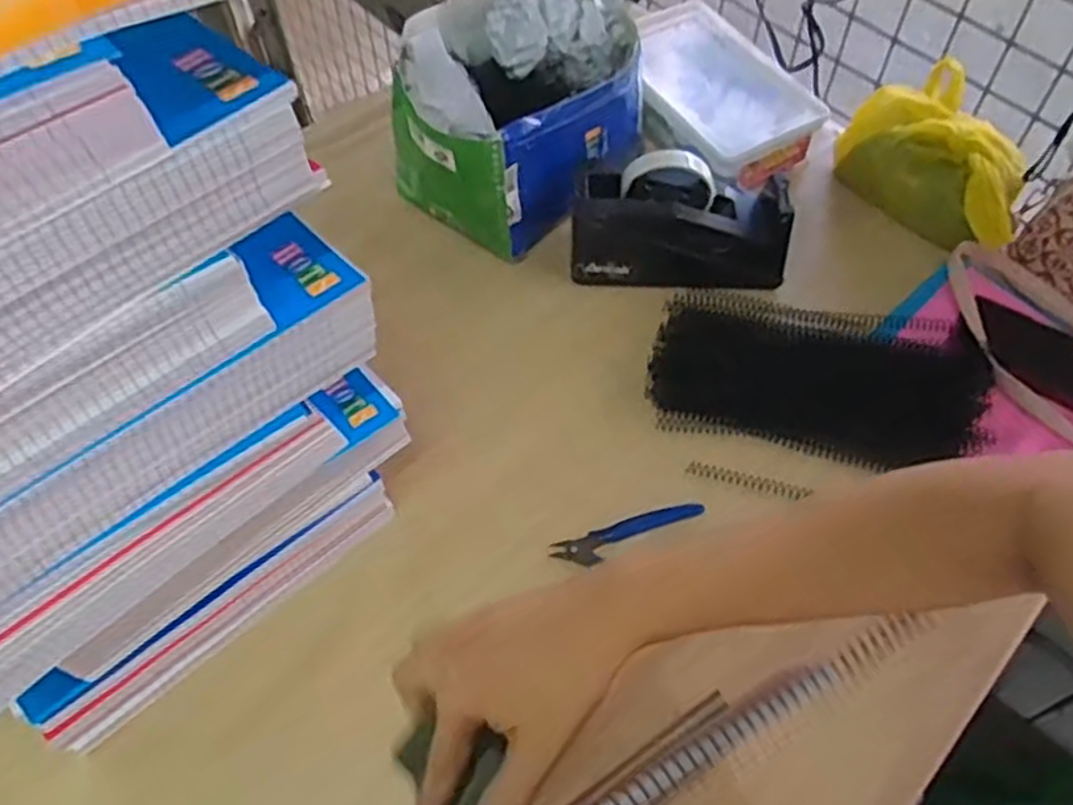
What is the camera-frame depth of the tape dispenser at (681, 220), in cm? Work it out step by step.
Edge pixels: (571, 216), (793, 223)
True size parallel to the image plane ≈ 21.0 cm
Apparent size = √((793 - 571)² + (223 - 216)²) = 222 px
Focal length ≈ 840 px
Distance from the camera = focal length × true size / apparent size = 840 × 21.0 / 222 = 79.5 cm
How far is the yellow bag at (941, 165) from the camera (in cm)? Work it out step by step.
Edge pixels: (884, 85), (998, 248)
True size parallel to the image plane ≈ 19.5 cm
Apparent size = √((998 - 884)² + (248 - 85)²) = 199 px
Distance from the camera = focal length × true size / apparent size = 840 × 19.5 / 199 = 82.3 cm
